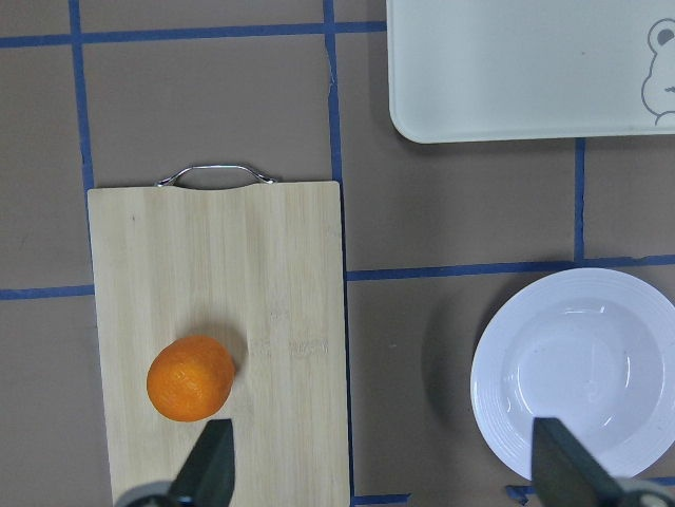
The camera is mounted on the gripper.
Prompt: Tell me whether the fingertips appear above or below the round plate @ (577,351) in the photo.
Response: below

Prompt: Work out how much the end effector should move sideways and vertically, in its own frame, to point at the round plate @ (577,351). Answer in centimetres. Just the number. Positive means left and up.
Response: (-23.1, -7.7)

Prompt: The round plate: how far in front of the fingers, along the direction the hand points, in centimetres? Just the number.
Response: 33.4

